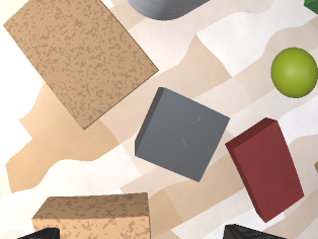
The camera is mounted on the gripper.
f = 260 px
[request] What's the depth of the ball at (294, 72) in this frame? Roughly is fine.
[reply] 17cm
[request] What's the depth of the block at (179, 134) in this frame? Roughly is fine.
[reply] 16cm
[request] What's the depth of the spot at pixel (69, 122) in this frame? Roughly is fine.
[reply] 20cm
